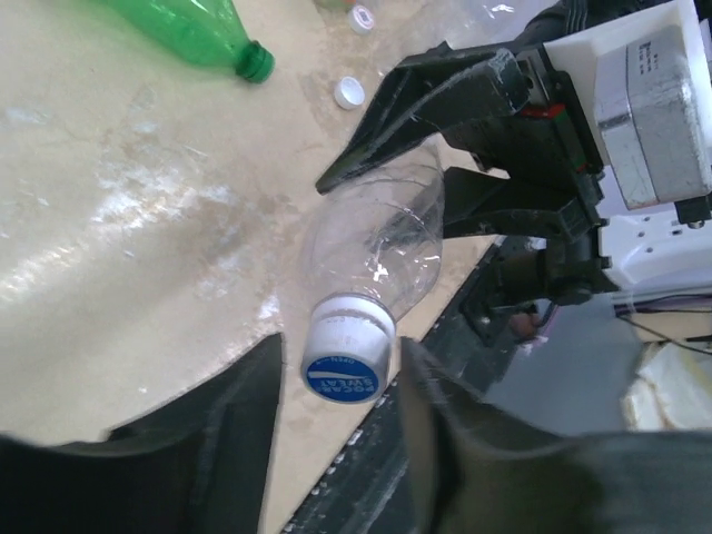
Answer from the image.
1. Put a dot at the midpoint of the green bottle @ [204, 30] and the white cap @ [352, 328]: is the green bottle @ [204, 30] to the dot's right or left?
left
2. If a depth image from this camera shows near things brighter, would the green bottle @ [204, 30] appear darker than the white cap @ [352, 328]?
yes
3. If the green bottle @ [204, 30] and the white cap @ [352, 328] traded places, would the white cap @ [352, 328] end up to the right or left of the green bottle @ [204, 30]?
left
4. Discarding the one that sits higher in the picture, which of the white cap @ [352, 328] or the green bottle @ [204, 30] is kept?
the white cap
